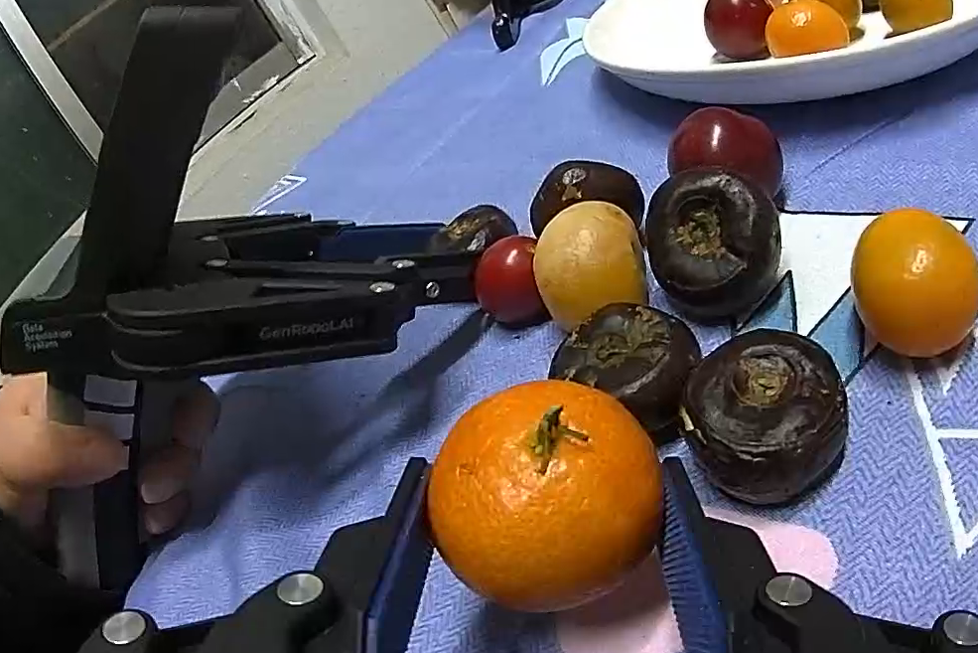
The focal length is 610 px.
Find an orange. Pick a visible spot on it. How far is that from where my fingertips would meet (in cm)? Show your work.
Where the fingertips would meet: at (553, 488), depth: about 12.9 cm
Orange: at (545, 492), depth: about 10.0 cm
Forward = object depth - fingertip depth = 10.0 - 12.9 = -2.9 cm
Right of the fingertips: about -0.2 cm
Down from the fingertips: about -0.8 cm
Straight-line distance = sqrt(forward^2 + right^2 + down^2) = sqrt((-2.9)^2 + (-0.2)^2 + (-0.8)^2) = 3.0 cm
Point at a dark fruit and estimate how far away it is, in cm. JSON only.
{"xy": [767, 403], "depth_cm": 12.9}
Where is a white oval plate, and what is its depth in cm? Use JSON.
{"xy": [644, 34], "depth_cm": 34.2}
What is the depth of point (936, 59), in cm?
18.8
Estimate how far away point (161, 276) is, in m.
0.153
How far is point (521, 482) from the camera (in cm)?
10.1
